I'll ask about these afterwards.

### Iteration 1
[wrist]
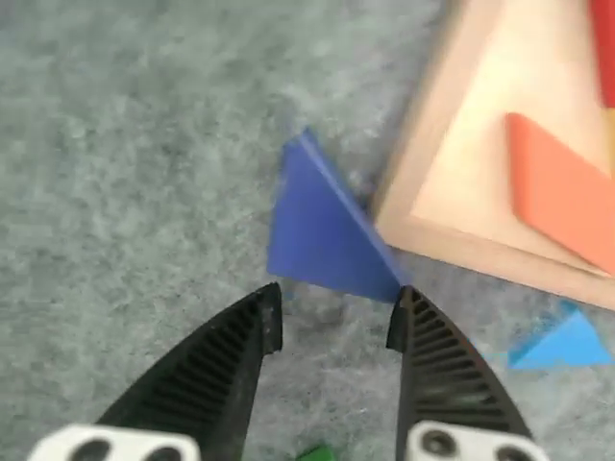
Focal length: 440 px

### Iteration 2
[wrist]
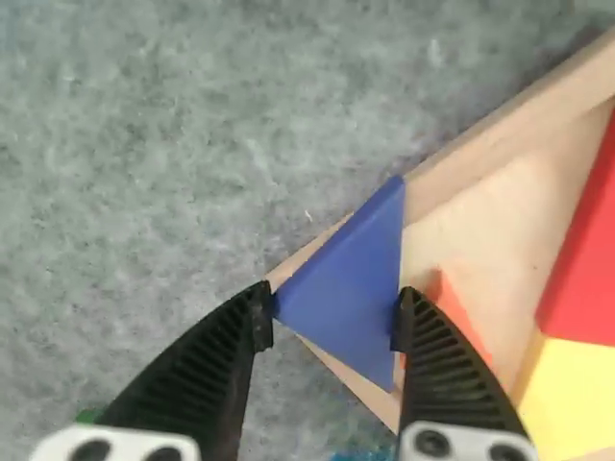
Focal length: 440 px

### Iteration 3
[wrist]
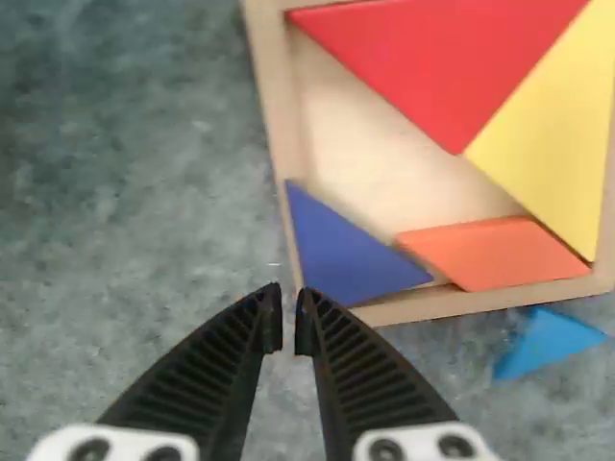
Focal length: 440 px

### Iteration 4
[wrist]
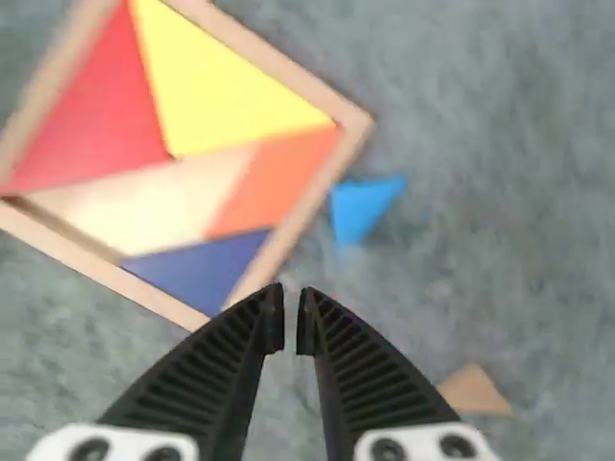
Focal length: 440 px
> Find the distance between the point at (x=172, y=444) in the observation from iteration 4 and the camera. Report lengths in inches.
About 2.8 inches from the camera.
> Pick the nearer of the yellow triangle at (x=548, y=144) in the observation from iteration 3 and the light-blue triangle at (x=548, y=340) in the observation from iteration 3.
The yellow triangle is closer.
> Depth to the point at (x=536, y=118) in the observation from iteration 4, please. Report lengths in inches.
Roughly 7.9 inches from the viewpoint.
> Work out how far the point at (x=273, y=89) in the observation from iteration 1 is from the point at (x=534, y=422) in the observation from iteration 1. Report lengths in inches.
Approximately 7.7 inches.
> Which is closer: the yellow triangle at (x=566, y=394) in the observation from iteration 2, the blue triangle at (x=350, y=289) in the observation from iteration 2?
Pretty sure it's the blue triangle.
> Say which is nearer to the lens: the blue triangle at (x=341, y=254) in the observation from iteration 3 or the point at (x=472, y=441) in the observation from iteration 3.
Going with the point at (x=472, y=441) in the observation from iteration 3.
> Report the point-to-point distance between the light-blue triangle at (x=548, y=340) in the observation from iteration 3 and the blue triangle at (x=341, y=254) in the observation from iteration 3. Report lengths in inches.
That's roughly 3.7 inches.
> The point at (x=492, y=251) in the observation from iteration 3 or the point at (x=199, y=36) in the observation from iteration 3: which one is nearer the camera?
The nearer one is the point at (x=199, y=36) in the observation from iteration 3.
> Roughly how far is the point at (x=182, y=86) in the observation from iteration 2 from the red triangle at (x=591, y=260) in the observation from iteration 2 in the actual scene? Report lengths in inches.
Best guess: 4.8 inches.
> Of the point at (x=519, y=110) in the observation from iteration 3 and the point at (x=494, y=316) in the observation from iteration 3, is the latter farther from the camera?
yes
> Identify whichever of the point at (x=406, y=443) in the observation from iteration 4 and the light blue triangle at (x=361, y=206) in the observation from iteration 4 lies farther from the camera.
The light blue triangle at (x=361, y=206) in the observation from iteration 4 is further away.
